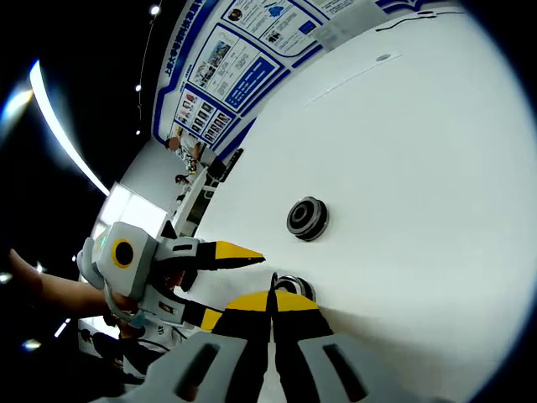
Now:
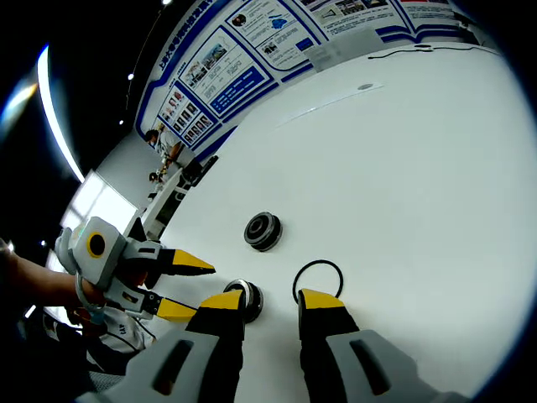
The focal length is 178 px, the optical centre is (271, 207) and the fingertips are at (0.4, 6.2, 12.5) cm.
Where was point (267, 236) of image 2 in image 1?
[314, 224]
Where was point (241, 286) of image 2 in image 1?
[289, 283]
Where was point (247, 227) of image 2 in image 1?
[290, 215]
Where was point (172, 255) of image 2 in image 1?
[213, 249]
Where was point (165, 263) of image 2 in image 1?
[206, 259]
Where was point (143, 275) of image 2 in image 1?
[180, 275]
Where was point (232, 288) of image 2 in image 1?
[281, 285]
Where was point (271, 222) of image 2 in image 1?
[317, 208]
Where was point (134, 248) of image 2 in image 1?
[167, 248]
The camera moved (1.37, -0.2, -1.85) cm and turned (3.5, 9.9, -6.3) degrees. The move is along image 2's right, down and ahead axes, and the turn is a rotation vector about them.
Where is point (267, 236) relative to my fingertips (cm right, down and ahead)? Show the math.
Match in image 1: (314, 224)
Lens distortion: too large to triangulate
Depth ~ 17.9 cm
Right of the camera = (x - centre x) * depth / focal length = (267 - 271) * 17.9 / 178 = -0.4 cm
Down from the camera = (y - centre y) * depth / focal length = (236 - 207) * 17.9 / 178 = 2.9 cm
From the fingertips = (right, down, depth) - fingertips = (-0.4, 2.9, 17.9) - (0.4, 6.2, 12.5) = (-0.8, -3.3, 5.4) cm
Would closing now pinch that exact spot? no
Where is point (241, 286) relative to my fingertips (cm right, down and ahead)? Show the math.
Match in image 1: (289, 283)
Lens distortion: too large to triangulate
Depth ~ 15.2 cm
Right of the camera ~ -2.8 cm
Down from the camera ~ 7.4 cm
From the fingertips = (right, down, depth) - fingertips = (-2.8, 7.4, 15.2) - (0.4, 6.2, 12.5) = (-3.2, 1.2, 2.7) cm
Would closing now pinch that exact spot? no
